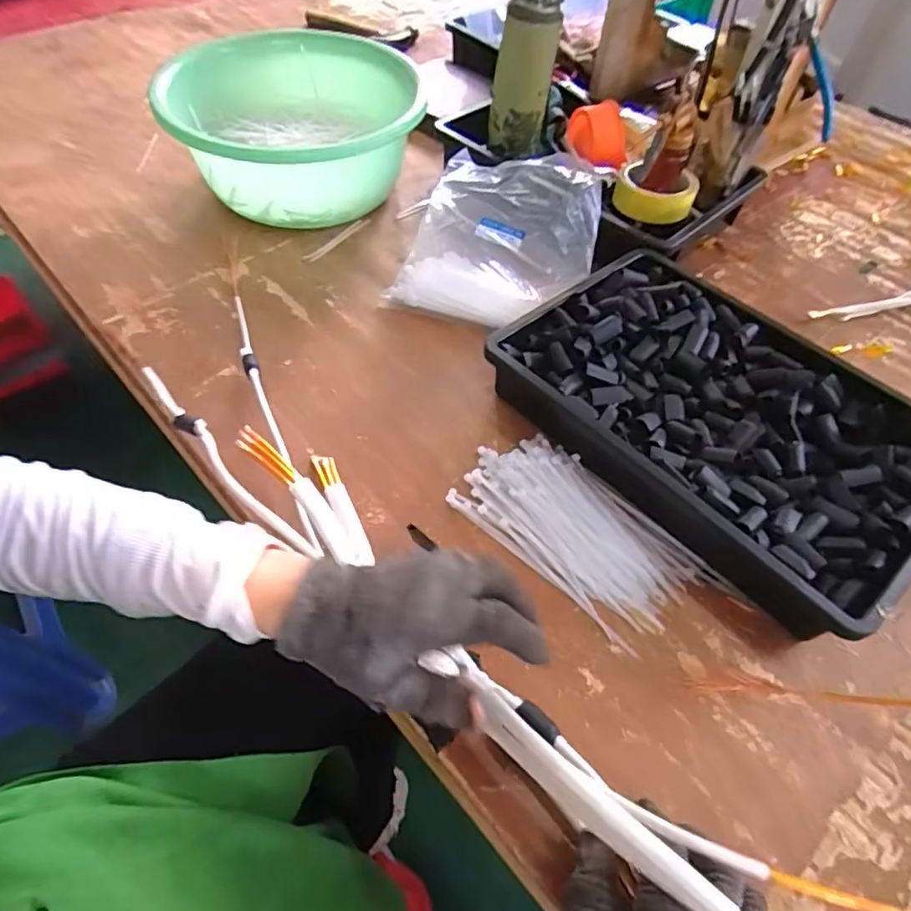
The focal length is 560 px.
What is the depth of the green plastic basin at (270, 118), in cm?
70.6
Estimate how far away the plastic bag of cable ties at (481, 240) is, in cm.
64.4
